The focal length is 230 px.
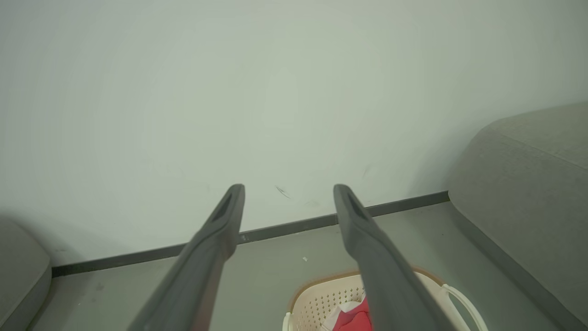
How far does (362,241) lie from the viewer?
81 millimetres

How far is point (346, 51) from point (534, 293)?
2.088 ft

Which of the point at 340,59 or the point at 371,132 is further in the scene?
the point at 371,132

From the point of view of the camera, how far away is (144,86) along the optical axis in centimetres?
47.9

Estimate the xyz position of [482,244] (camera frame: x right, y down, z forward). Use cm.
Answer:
(47.1, 21.5, 54.1)

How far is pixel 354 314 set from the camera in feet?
1.36

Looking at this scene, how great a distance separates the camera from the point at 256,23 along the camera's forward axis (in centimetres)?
44.9

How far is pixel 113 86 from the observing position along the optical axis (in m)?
0.47

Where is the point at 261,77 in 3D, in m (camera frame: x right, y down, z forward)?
(-0.076, -0.184, 0.501)

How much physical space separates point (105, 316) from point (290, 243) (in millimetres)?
518

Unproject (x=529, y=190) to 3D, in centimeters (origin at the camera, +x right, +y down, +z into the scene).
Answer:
(43.0, 5.6, 38.8)

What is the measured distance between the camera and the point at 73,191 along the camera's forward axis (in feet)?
1.90

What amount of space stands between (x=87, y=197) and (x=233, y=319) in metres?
0.52

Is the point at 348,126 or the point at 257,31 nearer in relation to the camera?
the point at 257,31

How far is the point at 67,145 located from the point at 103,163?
8.8 cm

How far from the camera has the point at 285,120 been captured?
1.820ft

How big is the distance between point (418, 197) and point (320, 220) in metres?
0.33

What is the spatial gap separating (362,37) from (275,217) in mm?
543

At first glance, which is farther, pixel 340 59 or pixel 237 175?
pixel 237 175

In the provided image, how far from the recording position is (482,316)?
443mm

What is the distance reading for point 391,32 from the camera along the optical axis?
0.48 m
